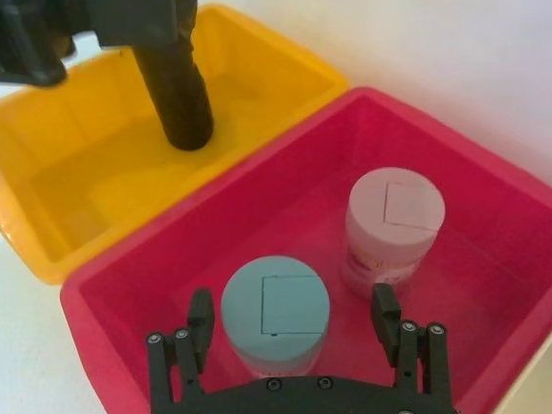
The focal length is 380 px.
whether the pale pink-lidded round jar at pixel (x=396, y=213) is farther from the viewer than the teal-lidded round jar at pixel (x=276, y=309)
Answer yes or no. Yes.
In this picture, how far from the camera is pixel (x=445, y=197)? Roughly 0.27 meters.
How much extra depth does pixel (x=193, y=173) have over pixel (x=274, y=310)? Roughly 0.16 meters.
is pixel (x=383, y=296) more distant from the lens than pixel (x=360, y=239)
Answer yes or no. No.
Could you estimate how far pixel (x=217, y=58) is from the camera? Roughly 0.39 meters.
What depth does the camera see pixel (x=130, y=357) at? Roughly 0.19 meters.
